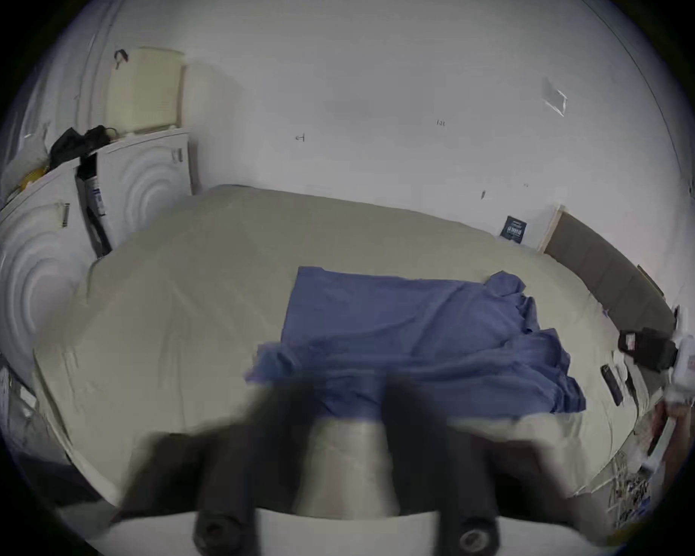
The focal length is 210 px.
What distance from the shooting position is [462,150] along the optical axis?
83.7 centimetres

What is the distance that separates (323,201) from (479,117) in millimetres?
888

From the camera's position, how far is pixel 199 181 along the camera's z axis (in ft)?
3.260

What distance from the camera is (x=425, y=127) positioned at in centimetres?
79.7

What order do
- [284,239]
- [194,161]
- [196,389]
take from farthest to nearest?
[194,161] > [284,239] > [196,389]

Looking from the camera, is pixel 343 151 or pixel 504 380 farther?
pixel 343 151

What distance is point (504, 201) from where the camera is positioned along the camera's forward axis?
952mm

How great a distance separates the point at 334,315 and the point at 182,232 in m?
0.533

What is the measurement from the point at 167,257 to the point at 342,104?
923 mm

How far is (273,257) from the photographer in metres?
0.467

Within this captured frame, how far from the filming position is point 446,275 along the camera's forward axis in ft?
1.726

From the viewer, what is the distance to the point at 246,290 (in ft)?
1.214

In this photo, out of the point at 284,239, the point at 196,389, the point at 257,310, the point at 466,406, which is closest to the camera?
the point at 196,389

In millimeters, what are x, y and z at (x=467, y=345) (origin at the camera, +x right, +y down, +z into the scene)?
(216, 121, 332)

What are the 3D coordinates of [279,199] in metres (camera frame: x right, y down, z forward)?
(-0.285, -0.327, 0.830)

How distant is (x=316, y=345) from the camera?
11.83 inches

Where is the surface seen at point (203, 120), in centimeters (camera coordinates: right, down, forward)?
(-78.7, -86.3, 77.7)

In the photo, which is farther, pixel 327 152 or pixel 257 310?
pixel 327 152

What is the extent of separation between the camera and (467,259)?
24.95 inches

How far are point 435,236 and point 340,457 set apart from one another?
74.6 centimetres

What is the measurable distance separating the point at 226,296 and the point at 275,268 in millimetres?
124

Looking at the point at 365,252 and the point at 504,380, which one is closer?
the point at 504,380

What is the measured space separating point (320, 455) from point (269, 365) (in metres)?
0.137
